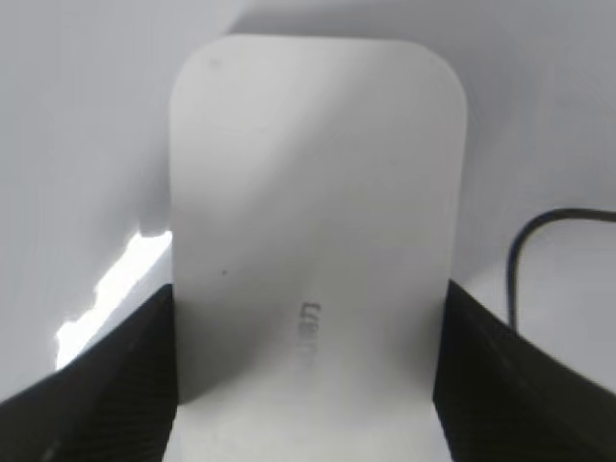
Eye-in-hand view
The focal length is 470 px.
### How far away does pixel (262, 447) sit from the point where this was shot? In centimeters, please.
11.6

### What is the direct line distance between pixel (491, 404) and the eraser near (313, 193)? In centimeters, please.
5.3

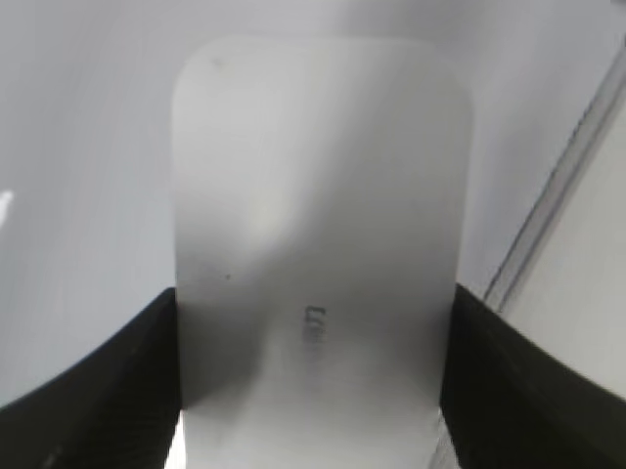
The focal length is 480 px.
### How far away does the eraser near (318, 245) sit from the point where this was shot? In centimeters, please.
10.9

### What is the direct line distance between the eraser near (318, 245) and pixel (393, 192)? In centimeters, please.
2.1

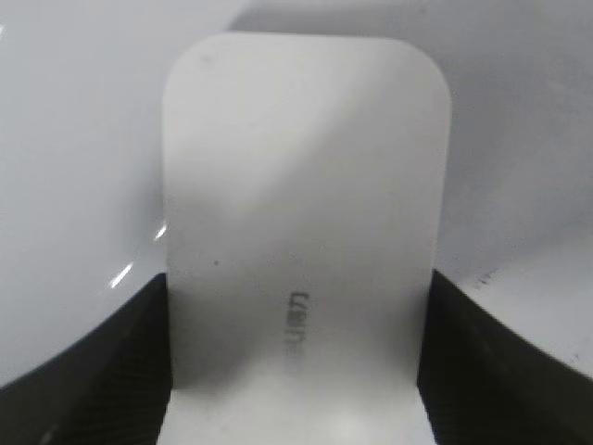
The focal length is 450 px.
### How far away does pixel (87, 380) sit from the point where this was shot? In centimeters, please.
7.1

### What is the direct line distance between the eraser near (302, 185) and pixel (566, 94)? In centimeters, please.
7.7

